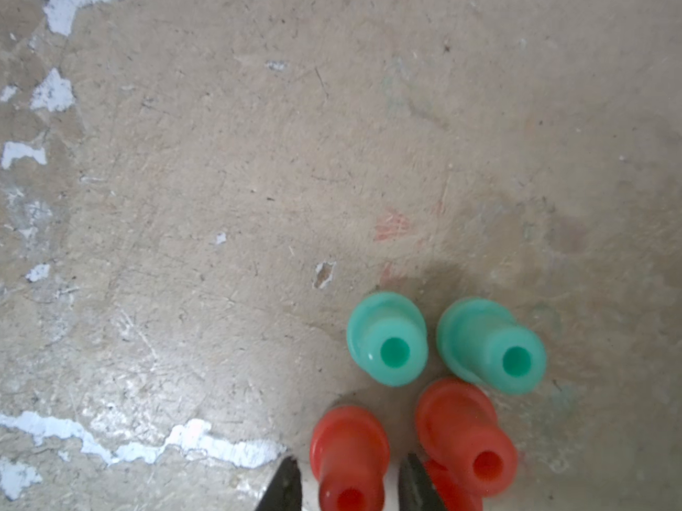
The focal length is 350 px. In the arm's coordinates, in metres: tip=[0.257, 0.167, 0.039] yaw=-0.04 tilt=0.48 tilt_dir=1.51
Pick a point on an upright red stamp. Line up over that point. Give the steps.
Upright red stamp: at (350, 484)
Going straight down, the gripper lands at: (349, 476)
Offset right in the picture ≈ 0.001 m
Offset up in the picture ≈ 0.000 m
Picture right, in the arm's axes = (cos(yaw), sin(yaw)) = (cos(-0.04), sin(-0.04)) = (0.999, -0.040)
Picture up, in the arm's axes = (-sin(yaw), cos(yaw)) = (0.040, 0.999)
Move = offset right × picture right + offset up × picture up = 0.001 × (0.999, -0.040) + 0.000 × (0.040, 0.999) = (0.001, 0.000) m
New position = tip + move = (0.257, 0.167) + (0.001, 0.000) = (0.258, 0.167) m
Distance to move = √(0.001² + 0.000²) = 0.001 m
Lined up before moving (within 0.02 m)? 0.001 < 0.02, so yes
